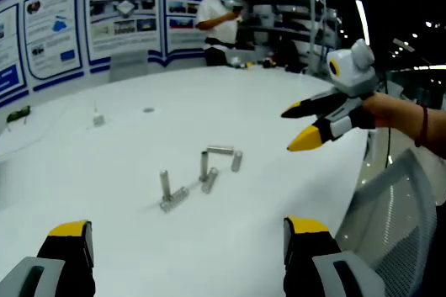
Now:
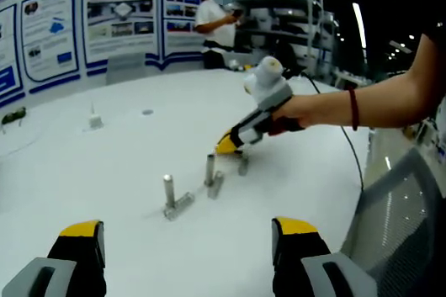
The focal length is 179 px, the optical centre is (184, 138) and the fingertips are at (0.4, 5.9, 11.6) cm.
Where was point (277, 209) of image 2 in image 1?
[268, 204]
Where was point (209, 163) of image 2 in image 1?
[204, 159]
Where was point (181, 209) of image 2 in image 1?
[176, 202]
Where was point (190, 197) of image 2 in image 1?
[185, 191]
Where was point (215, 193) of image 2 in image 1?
[208, 188]
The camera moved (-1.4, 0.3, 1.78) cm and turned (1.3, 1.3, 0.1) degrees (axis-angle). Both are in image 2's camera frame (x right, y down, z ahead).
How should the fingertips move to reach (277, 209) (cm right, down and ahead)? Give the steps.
Same point in image 1: (268, 204)
Lens distortion: too large to triangulate
Depth by eye ≈ 23.3 cm
Right of the camera ≈ 14.3 cm
Down from the camera ≈ 11.1 cm
From the fingertips = (right, down, depth) − fingertips = (14.3, 11.1, 23.3) − (0.4, 5.9, 11.6) = (13.9, 5.2, 11.7) cm
Would closing now pinch that exact spot? no
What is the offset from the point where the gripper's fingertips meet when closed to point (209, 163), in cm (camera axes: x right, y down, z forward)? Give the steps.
Same point in image 1: (204, 159)
Lens distortion: small
Corrected for the turn = (204, 159) rotated by (-1.3, -1.3, -0.1) degrees = (200, 163)
Shift in x = 200 − 209 = -9 px, too small to triangulate
Depth by eye ≈ 26.6 cm
Right of the camera ≈ 3.8 cm
Down from the camera ≈ 3.9 cm
From the fingertips = (right, down, depth) − fingertips = (3.8, 3.9, 26.6) − (0.4, 5.9, 11.6) = (3.4, -2.0, 15.0) cm
Would closing now pinch that exact spot? no
